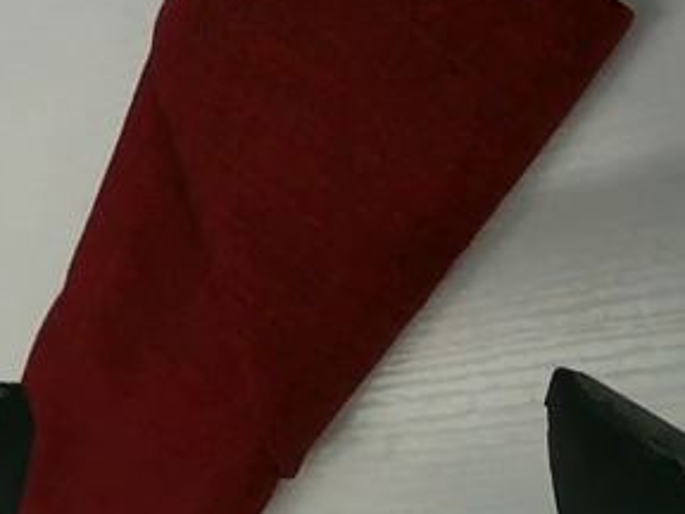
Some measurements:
Guess how far pixel x=538, y=184 is from the lens.
[A] 22 centimeters
[B] 48 centimeters
[C] 32 centimeters
[D] 15 centimeters
A
does pixel x=522, y=303 exceed 40 centimeters in distance from the camera
[A] No
[B] Yes
A
how far apart pixel x=253, y=53 and pixel x=220, y=503
[A] 19 centimeters
[B] 8 centimeters
[C] 6 centimeters
[D] 13 centimeters
D
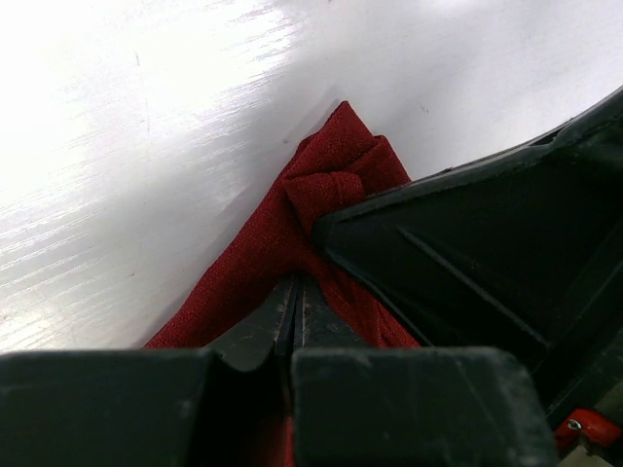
Guess how far pixel x=219, y=197 is from the lens.
[A] 36 centimeters
[B] 22 centimeters
[C] 13 centimeters
C
does pixel x=346, y=74 exceed 7.4 centimeters in distance from the camera
[A] No
[B] Yes
B
how far apart pixel x=284, y=212 and pixel x=18, y=240
[A] 8 centimeters
[B] 14 centimeters
A
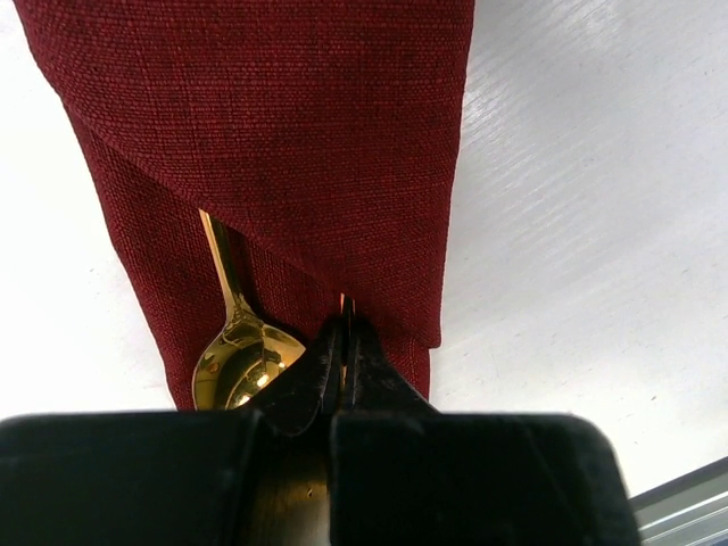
Guess how far pixel x=5, y=217 is from the lens.
[A] 20 centimeters
[B] 13 centimeters
[C] 50 centimeters
[D] 31 centimeters
B
does pixel x=563, y=341 exceed 10 centimeters in distance from the camera
[A] No
[B] Yes
B
how far apart pixel x=563, y=341 and pixel x=13, y=405
[A] 21 centimeters
[B] 13 centimeters
A
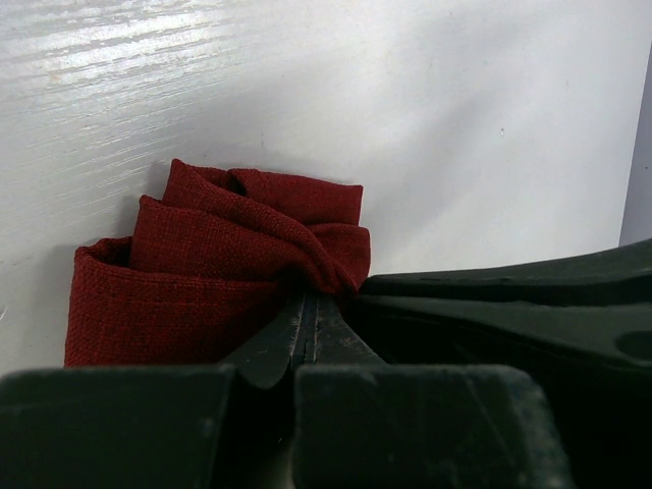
Guess how far pixel x=91, y=63 is from the lens.
[A] 18 centimeters
[B] 10 centimeters
B
does pixel x=155, y=164 exceed 6 centimeters in distance from the camera
[A] No
[B] Yes
B
how far apart pixel x=331, y=44 and pixel x=548, y=131
[A] 13 centimeters
[B] 21 centimeters
B
